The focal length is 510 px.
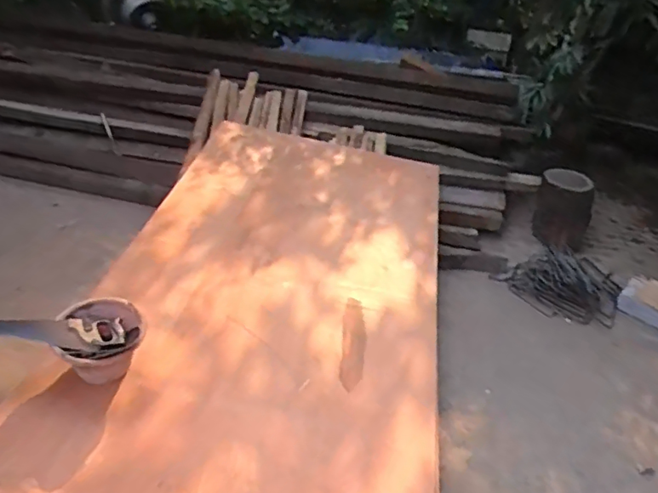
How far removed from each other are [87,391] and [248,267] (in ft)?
2.320

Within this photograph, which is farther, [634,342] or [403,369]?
[634,342]

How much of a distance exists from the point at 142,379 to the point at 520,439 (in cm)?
125.3

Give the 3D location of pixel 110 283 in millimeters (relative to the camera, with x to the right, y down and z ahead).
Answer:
(-752, 127, 1766)

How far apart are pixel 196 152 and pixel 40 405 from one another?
1477 millimetres

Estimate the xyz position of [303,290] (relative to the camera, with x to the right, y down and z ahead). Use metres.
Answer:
(-0.095, 0.162, 1.904)

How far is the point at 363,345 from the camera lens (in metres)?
1.751

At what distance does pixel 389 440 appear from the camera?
1514mm

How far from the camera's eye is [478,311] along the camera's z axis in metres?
2.228

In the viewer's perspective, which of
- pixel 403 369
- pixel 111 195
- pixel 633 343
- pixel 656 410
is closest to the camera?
pixel 403 369

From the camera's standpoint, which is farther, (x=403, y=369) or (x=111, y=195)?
(x=111, y=195)

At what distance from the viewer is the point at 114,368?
1461 millimetres

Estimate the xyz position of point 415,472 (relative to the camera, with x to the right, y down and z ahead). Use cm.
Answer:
(24.3, 63.4, 144.0)

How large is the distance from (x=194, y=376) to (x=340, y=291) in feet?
2.082

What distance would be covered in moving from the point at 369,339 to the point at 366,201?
803mm

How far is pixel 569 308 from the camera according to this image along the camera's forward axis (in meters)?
2.322

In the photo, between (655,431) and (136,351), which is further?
(655,431)

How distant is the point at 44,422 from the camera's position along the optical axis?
1.346 m

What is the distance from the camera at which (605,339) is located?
2.214m

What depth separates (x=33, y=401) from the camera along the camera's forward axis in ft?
4.475

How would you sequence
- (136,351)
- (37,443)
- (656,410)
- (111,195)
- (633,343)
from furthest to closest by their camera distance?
1. (111,195)
2. (633,343)
3. (656,410)
4. (136,351)
5. (37,443)

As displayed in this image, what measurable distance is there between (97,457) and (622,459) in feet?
5.410

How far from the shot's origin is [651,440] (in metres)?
1.812
